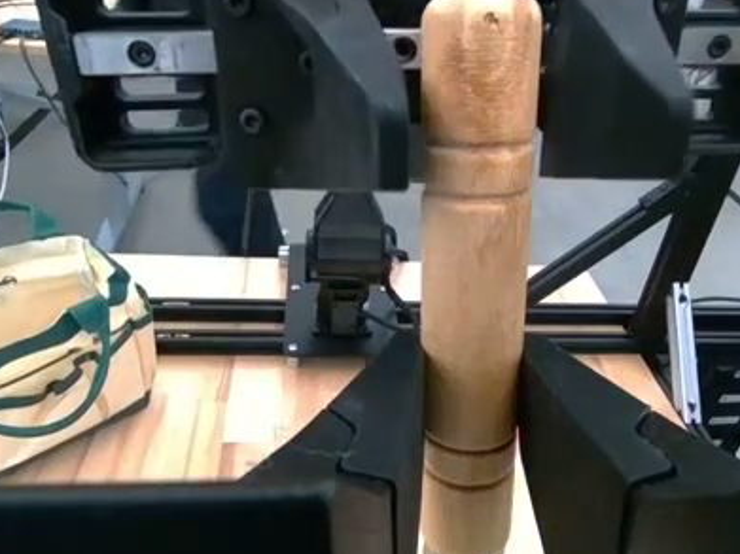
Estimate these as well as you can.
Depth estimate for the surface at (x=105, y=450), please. 560 millimetres.
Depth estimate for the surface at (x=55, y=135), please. 3006 millimetres.
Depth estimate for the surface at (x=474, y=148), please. 83 millimetres.
